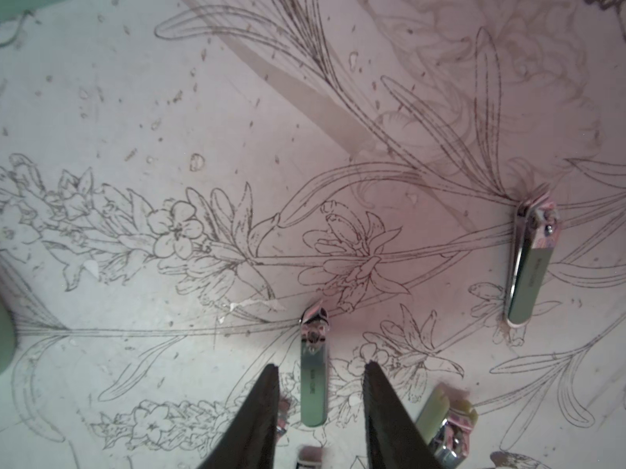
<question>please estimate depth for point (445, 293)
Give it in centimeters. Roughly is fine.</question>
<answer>Close to 12 centimeters.</answer>
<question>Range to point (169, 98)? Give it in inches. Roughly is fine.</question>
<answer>Depth: 4 inches.</answer>
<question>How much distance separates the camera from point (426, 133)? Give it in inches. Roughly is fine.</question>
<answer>4 inches from the camera.</answer>
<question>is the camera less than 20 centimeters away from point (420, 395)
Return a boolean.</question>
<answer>True</answer>
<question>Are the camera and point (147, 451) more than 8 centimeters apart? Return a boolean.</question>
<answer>True</answer>
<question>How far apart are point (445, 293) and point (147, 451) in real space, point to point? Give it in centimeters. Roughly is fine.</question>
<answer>My estimate is 15 centimeters.</answer>
